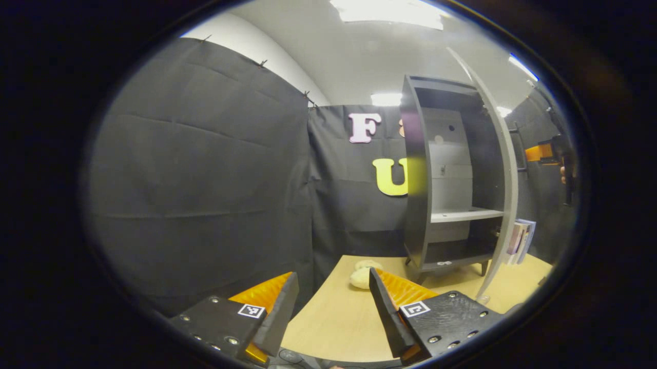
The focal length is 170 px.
whether point column 335, row 116 is farther from the viewer than point column 215, row 151
yep
Let me know the depth of point column 262, row 98. Give it in cm. Just the number.
84.9
Which is the closer of the two, point column 291, row 95 or point column 442, row 167?
point column 442, row 167
Nearer to camera: point column 323, row 69, or point column 260, row 245?
point column 260, row 245
What's the spatial distance between point column 260, row 245 and point column 215, row 151 in cm? Just the number.
58.2
